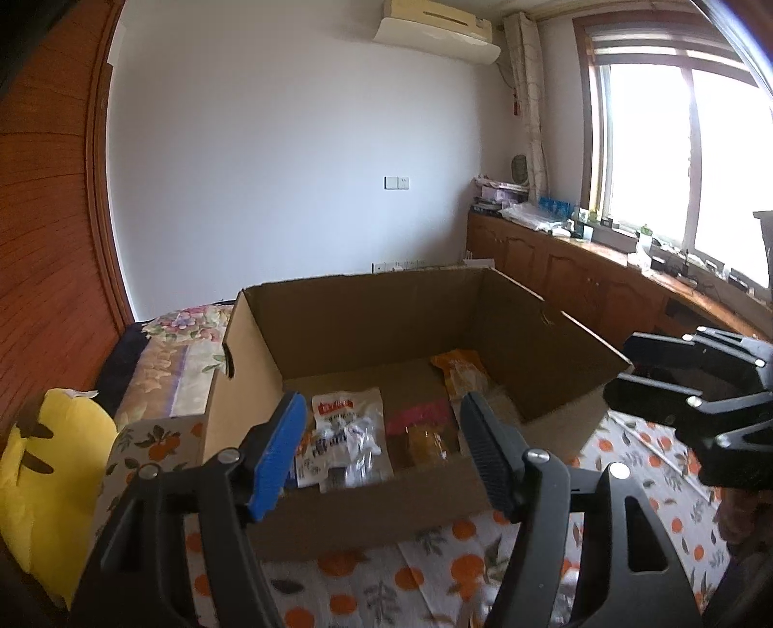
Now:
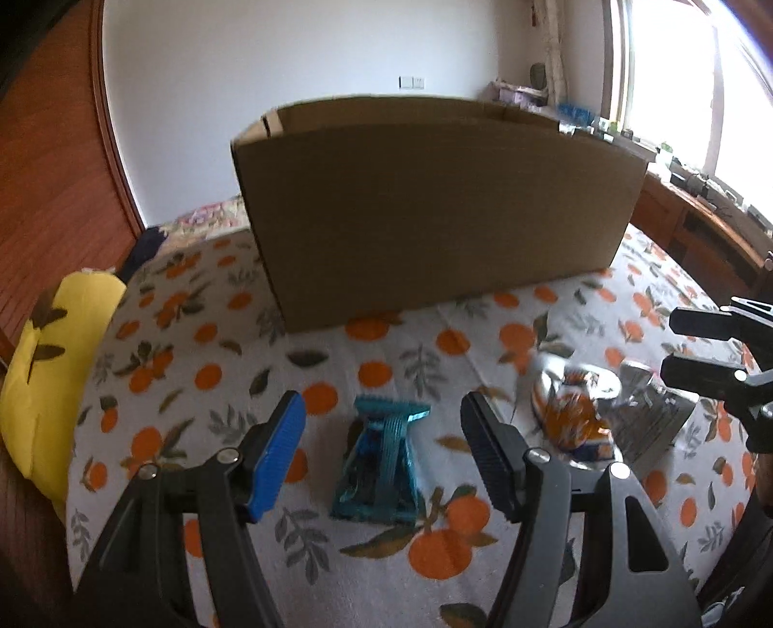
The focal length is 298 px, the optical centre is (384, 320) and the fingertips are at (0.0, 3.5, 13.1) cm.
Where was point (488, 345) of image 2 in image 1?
[439, 578]
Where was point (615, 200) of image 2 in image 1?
[586, 407]
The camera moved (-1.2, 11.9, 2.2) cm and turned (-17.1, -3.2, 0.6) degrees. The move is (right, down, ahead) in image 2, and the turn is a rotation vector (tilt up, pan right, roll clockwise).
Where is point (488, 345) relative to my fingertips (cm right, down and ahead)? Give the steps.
Match in image 1: (439, 578)
Lens distortion: too large to triangulate
Depth ≈ 17.5 cm
Right of the camera ≈ 6.4 cm
Down from the camera ≈ 1.6 cm
Offset = (right, down, depth) − fingertips = (6.4, 1.6, 17.5) − (0.0, 3.5, 13.1) = (6.4, -1.9, 4.4) cm
Between the fingers? no
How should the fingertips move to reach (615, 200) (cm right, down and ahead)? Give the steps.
Match in image 1: (586, 407)
Lens distortion: too large to triangulate
Depth ≈ 16.8 cm
Right of the camera ≈ 18.4 cm
Down from the camera ≈ -9.5 cm
Offset = (right, down, depth) − fingertips = (18.4, -9.5, 16.8) − (0.0, 3.5, 13.1) = (18.4, -13.0, 3.7) cm
Between the fingers? no
